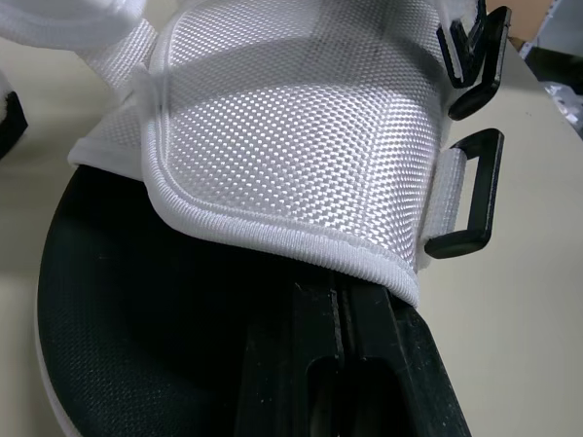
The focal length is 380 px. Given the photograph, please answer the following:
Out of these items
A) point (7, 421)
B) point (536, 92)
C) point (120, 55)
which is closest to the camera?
point (7, 421)

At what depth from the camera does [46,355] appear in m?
0.09

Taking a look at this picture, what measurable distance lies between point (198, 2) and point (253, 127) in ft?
0.21

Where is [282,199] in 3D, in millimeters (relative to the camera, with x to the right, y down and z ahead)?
(-2, -4, 71)

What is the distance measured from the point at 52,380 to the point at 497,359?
0.12 metres

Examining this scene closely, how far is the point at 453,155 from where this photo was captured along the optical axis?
96 millimetres

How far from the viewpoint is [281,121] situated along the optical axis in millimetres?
83

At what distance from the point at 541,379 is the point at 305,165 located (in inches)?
4.07

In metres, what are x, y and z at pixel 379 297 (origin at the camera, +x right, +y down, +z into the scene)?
(0.015, 0.013, 0.065)

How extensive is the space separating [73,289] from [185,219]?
4.4cm

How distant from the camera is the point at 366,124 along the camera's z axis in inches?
3.38

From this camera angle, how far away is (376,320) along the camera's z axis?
0.06 m

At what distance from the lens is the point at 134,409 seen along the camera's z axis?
0.08 meters

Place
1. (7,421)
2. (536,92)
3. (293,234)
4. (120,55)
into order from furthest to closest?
(536,92), (120,55), (7,421), (293,234)

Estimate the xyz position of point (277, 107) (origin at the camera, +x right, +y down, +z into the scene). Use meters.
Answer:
(-0.003, -0.025, 0.085)

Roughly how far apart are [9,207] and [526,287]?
17.8cm

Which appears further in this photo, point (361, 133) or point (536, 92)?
point (536, 92)

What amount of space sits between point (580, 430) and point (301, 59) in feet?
0.42

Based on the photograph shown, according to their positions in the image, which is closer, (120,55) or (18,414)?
(18,414)

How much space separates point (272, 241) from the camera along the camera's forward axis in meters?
0.07

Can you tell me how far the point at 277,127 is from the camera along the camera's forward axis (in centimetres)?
8.2

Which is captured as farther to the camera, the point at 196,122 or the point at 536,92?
the point at 536,92

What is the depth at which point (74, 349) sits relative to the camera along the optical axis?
0.09 meters
